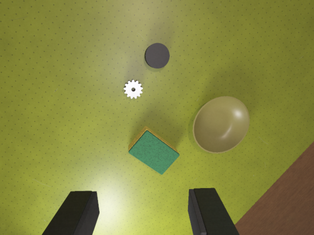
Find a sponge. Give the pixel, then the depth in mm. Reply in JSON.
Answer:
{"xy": [153, 150], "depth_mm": 389}

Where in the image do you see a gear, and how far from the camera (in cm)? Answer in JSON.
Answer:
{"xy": [133, 92], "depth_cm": 35.7}

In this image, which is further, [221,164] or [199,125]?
[221,164]

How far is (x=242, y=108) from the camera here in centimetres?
40.3

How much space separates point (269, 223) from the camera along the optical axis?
1.653m

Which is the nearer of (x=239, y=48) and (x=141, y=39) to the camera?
(x=141, y=39)

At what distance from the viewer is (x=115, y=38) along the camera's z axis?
0.345 meters

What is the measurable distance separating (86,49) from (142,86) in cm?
12.4

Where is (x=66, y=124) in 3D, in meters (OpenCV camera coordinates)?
(-0.183, 0.014, 0.376)

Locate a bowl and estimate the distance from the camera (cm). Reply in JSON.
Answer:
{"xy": [221, 125], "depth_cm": 43.0}

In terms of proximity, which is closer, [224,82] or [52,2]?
[52,2]

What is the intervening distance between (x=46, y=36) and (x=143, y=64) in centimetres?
17.6

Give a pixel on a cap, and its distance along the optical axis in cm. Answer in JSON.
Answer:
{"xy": [157, 56], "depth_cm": 34.6}

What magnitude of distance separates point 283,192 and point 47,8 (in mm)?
1958

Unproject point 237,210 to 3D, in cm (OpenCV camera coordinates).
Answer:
(22.6, 26.2, 52.2)

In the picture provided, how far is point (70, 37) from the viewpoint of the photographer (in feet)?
1.091

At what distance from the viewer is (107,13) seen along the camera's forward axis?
0.331 metres

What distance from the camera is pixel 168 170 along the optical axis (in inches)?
17.59

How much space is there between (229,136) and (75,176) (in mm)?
362

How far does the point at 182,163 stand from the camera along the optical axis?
0.447 meters

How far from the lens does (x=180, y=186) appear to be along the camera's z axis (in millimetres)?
466
